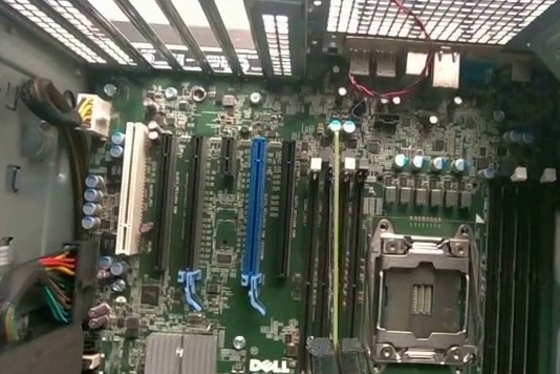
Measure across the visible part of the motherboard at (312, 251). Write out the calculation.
Actual size ≈ 30.3 cm
Endpoints: (101, 254), (545, 248)
Apparent size = √((545 - 101)² + (254 - 248)²) = 444 px
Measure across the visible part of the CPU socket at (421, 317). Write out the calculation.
Actual size ≈ 8.4 cm
Endpoints: (419, 362), (427, 236)
Apparent size = √((427 - 419)² + (362 - 236)²) = 126 px
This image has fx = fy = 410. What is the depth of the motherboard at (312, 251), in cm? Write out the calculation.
Depth = focal length · actual size / apparent size = 410 · 30.3 / 444 = 28.0 cm
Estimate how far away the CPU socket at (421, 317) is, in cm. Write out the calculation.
Depth = focal length · actual size / apparent size = 410 · 8.4 / 126 = 27.3 cm
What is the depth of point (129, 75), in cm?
28.4
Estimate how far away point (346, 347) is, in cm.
13.0
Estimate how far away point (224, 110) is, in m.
0.285
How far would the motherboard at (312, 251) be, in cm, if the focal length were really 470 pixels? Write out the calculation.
Depth = focal length · actual size / apparent size = 470 · 30.3 / 444 = 32.1 cm
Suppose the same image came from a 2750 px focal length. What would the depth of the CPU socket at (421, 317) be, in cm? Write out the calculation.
Depth = focal length · actual size / apparent size = 2750 · 8.4 / 126 = 183.3 cm
